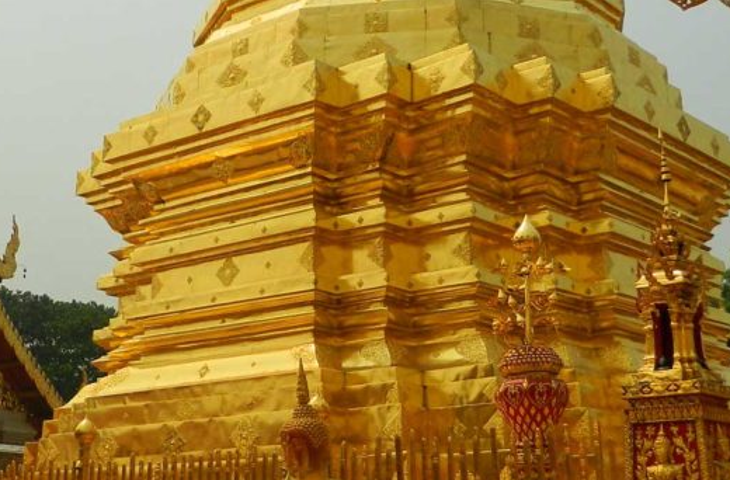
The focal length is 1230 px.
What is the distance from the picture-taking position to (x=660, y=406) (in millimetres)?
4729

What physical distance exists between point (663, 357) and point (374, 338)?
3.67 metres

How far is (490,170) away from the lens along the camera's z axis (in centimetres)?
919

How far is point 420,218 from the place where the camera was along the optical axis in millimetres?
9016

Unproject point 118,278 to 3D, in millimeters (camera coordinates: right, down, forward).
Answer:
(-2141, 334, 10614)

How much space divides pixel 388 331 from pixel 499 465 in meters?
2.90

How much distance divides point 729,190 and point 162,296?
4979 millimetres

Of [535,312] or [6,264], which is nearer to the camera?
[535,312]

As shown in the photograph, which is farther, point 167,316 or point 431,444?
point 167,316

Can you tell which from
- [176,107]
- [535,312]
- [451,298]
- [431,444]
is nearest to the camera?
[431,444]

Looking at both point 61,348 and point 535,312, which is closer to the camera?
point 535,312

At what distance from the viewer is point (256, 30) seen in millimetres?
10258

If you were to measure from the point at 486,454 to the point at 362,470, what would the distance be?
70 cm

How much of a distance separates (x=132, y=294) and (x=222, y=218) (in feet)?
4.44

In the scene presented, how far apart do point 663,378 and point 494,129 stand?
15.0ft

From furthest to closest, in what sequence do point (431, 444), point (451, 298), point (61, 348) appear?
1. point (61, 348)
2. point (451, 298)
3. point (431, 444)

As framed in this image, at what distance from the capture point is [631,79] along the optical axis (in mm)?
9995

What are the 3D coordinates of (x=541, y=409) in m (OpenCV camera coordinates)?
(0.91, 0.87, 6.42)

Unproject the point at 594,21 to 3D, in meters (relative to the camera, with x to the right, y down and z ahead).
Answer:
(1.92, -1.83, 10.27)

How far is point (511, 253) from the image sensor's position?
29.6ft

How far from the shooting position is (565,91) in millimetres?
9166

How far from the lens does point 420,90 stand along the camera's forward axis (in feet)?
29.8

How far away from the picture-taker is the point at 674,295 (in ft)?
16.5
